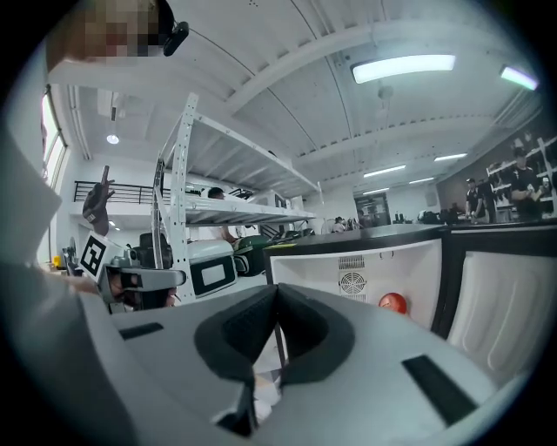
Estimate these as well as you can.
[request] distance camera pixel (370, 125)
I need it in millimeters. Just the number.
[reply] 1734
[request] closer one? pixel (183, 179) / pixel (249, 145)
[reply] pixel (183, 179)
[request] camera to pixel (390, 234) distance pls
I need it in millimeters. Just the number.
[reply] 207
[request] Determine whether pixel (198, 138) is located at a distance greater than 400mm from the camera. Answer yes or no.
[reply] yes
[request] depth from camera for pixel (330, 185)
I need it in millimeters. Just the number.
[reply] 4138
